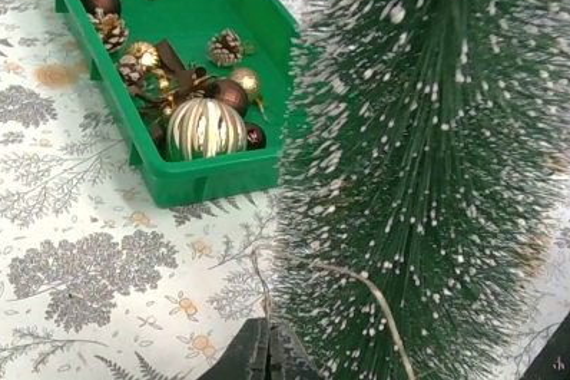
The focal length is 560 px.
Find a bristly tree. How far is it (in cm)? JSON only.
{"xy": [433, 132], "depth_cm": 15.5}
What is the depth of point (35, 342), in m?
0.394
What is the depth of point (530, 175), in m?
0.166
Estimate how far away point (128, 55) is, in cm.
58.3
